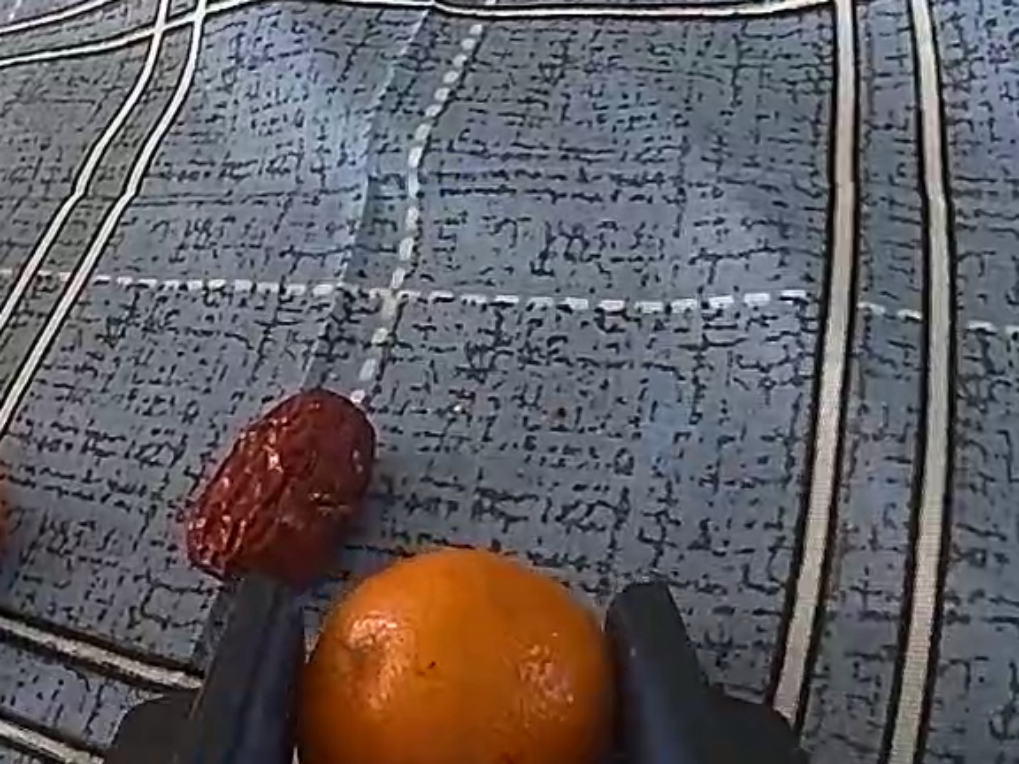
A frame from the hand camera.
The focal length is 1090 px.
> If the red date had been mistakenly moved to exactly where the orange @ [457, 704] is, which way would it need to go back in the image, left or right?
Left.
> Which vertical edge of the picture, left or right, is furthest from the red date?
Right.
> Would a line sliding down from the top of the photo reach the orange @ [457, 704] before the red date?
No.
